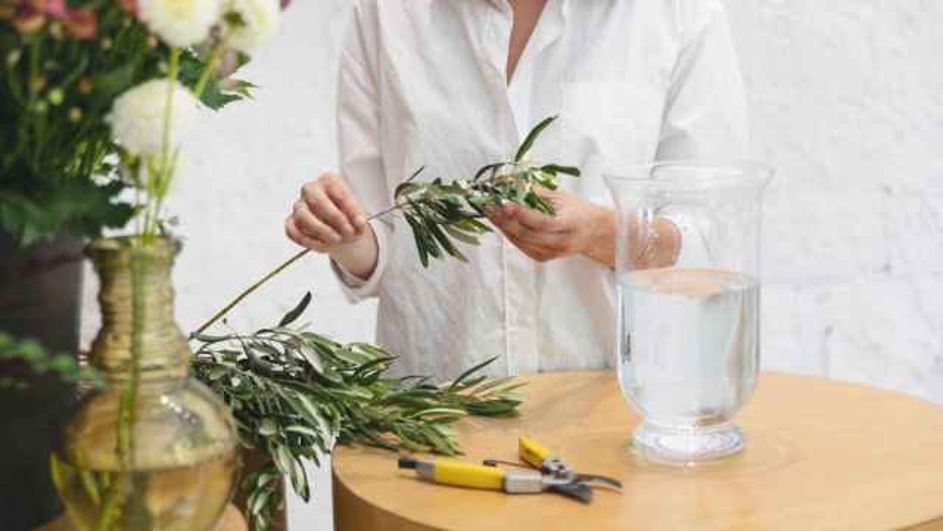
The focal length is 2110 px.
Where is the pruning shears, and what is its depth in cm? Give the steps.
Position in the image: (514, 481)
Endpoints: (400, 466), (621, 484)
Apparent size = sqrt((621 - 400)**2 + (484 - 466)**2) = 222 px
Physical size ~ 20.0 cm
Distance from the camera = focal length * physical size / apparent size = 2110 * 20.0 / 222 = 190.1 cm
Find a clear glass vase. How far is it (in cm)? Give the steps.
Position in the image: (688, 301)
Endpoints: (685, 460), (688, 162)
Apparent size = sqrt((688 - 685)**2 + (460 - 162)**2) = 298 px
Physical size ~ 27.6 cm
Distance from the camera = focal length * physical size / apparent size = 2110 * 27.6 / 298 = 195.4 cm
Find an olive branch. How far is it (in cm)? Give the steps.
Position in the image: (453, 208)
Endpoints: (196, 329), (573, 167)
Apparent size = sqrt((573 - 196)**2 + (329 - 167)**2) = 410 px
Physical size ~ 40.2 cm
Distance from the camera = focal length * physical size / apparent size = 2110 * 40.2 / 410 = 206.9 cm
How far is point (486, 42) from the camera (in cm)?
251.5
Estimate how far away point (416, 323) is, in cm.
258.6
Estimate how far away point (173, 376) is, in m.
1.625
